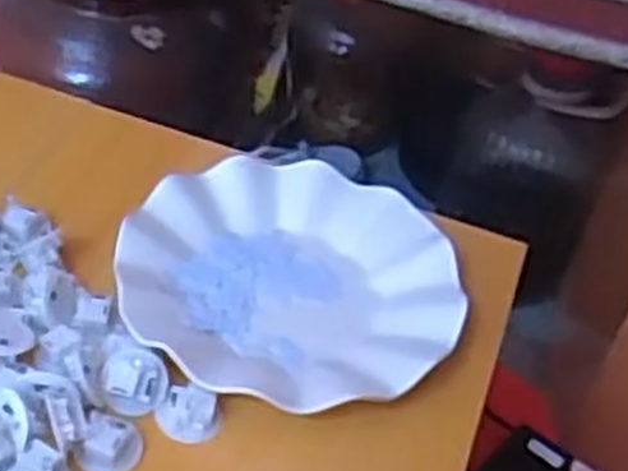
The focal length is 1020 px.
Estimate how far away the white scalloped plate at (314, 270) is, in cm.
55.7
